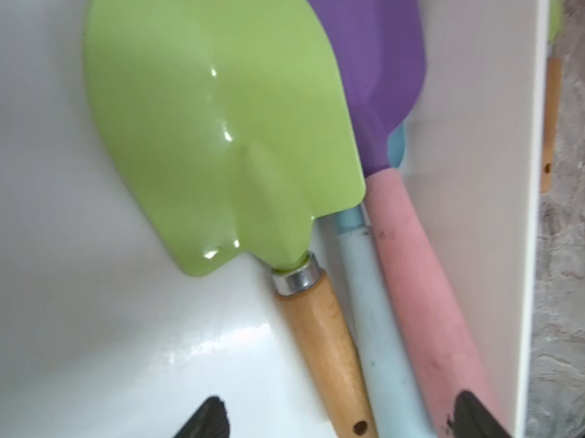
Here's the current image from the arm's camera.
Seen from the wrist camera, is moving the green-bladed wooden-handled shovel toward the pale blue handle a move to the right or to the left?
right
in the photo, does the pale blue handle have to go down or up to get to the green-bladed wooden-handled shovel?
up
